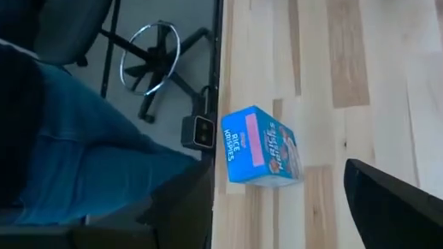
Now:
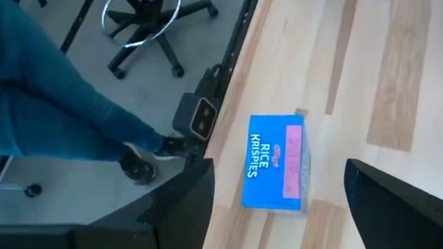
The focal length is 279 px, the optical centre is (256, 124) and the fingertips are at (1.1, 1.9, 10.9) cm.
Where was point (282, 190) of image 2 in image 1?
[252, 162]
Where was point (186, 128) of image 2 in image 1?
[192, 143]
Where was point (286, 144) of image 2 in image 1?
[247, 129]
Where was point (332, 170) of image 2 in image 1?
[312, 139]
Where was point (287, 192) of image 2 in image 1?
[256, 162]
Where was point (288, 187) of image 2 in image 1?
[255, 159]
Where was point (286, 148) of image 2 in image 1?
[248, 132]
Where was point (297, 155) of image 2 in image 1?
[256, 135]
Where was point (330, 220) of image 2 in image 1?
[321, 178]
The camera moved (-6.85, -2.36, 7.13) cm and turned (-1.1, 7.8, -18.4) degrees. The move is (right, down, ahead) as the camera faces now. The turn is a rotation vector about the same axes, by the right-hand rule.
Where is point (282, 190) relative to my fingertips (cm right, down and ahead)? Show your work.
Same point in image 1: (252, 162)
Lens distortion: small
Without the rotation = (252, 162) rotated by (1.1, -7.8, 18.4) degrees = (203, 148)
Parallax in x = 203 - 282 = -79 px
Pixels from centre = 203 - 256 = -53 px
Depth = (focal length * move right - pixels from centre * move ahead) / parallax = (279 * (-6.85) - (-53) * 7.13) / (-79) = (-1911.15 - (-377.89)) / (-79) = -1533.26 / (-79) = 19.4 cm
Right of the camera = (x - centre x) * depth / focal length = (282 - 256) * 19.4 / 279 = 1.8 cm
Down from the camera = (y - centre y) * depth / focal length = (190 - 124) * 19.4 / 279 = 4.6 cm
From the fingertips = (right, down, depth) - fingertips = (1.8, 4.6, 19.4) - (1.1, 1.9, 10.9) = (0.7, 2.7, 8.5) cm
Is that point where the fingertips would close? no
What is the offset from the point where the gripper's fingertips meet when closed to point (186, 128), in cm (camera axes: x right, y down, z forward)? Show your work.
Same point in image 1: (192, 143)
Lens distortion: small
Without the rotation = (192, 143) rotated by (1.1, -7.8, 18.4) degrees = (149, 110)
Parallax in x = 149 - 186 = -37 px
Pixels from centre = 149 - 256 = -107 px
Depth = (focal length * move right - pixels from centre * move ahead) / parallax = (279 * (-6.85) - (-107) * 7.13) / (-37) = (-1911.15 - (-762.91)) / (-37) = -1148.24 / (-37) = 31.0 cm
Right of the camera = (x - centre x) * depth / focal length = (186 - 256) * 31.0 / 279 = -7.8 cm
Down from the camera = (y - centre y) * depth / focal length = (128 - 124) * 31.0 / 279 = 0.4 cm
From the fingertips = (right, down, depth) - fingertips = (-7.8, 0.4, 31.0) - (1.1, 1.9, 10.9) = (-8.9, -1.5, 20.1) cm
Is that point where the fingertips would close? no
